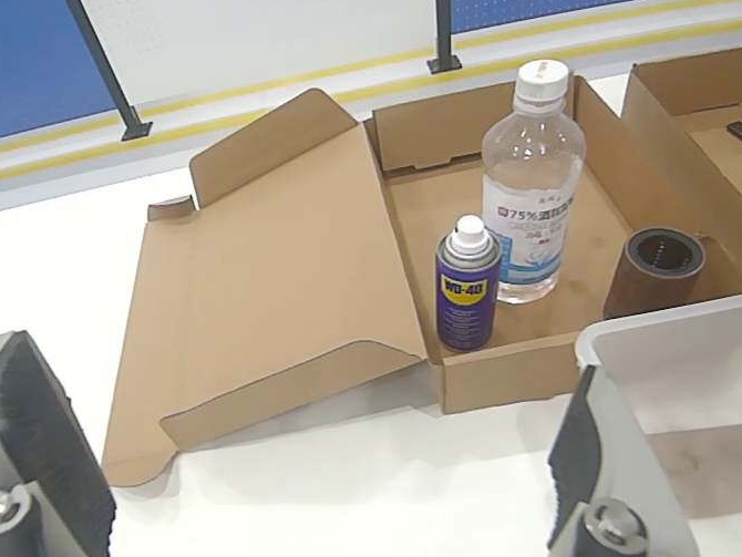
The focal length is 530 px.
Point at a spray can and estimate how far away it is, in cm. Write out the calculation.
Position in the image: (465, 287)
Edge pixels: (436, 284), (497, 284)
Size in the image = 497 - 436 = 61 px
Physical size ≈ 4.1 cm
Depth = focal length · physical size / size in the image = 530 · 4.1 / 61 = 35.6 cm
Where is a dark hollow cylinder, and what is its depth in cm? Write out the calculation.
Position in the image: (658, 274)
Edge pixels: (617, 267), (693, 292)
Size in the image = √((693 - 617)² + (292 - 267)²) = 80 px
Physical size ≈ 5.1 cm
Depth = focal length · physical size / size in the image = 530 · 5.1 / 80 = 33.8 cm
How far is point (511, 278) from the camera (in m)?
0.415
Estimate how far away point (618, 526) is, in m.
0.081
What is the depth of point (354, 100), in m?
2.284
